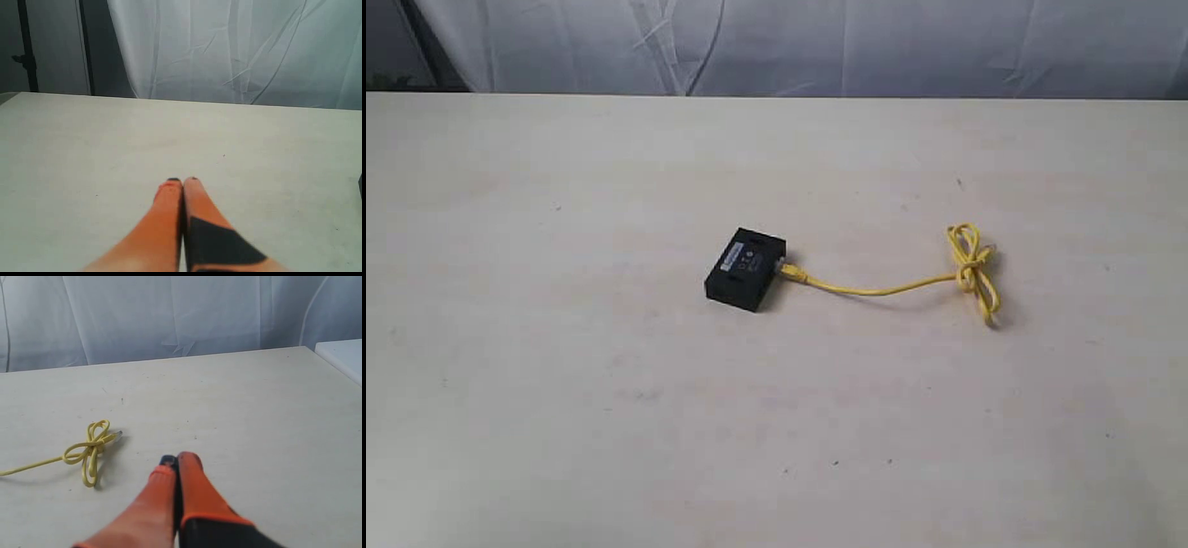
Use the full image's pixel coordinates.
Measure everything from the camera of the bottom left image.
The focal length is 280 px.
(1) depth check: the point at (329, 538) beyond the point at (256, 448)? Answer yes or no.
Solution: No
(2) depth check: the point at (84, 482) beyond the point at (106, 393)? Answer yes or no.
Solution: No
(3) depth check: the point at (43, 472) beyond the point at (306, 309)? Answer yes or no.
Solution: No
